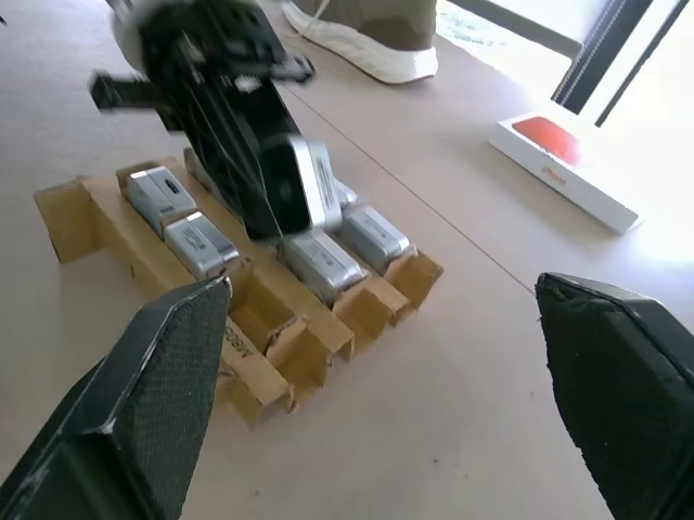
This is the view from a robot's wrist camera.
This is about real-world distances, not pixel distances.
- What's the straight distance from the point at (447, 313) over to the point at (479, 159)?
- 22.0 cm
- What's the straight distance from the point at (248, 440) over to the point at (176, 369)?
- 15.3 cm
- What's the straight distance from the point at (169, 82) over to the point at (187, 39)?
- 2.0 cm
- Which is more close to camera, the point at (479, 159) or the point at (187, 39)?
- the point at (187, 39)
- I want to know how far the point at (447, 313) is from the camera.
- 29.3 cm
- Give the depth of the point at (248, 440) relative to the camera.
- 20.6 cm
- What's the camera depth reading for the point at (176, 369)?
- 7.1 cm
- Estimate depth: the point at (169, 82).
- 18.6 cm
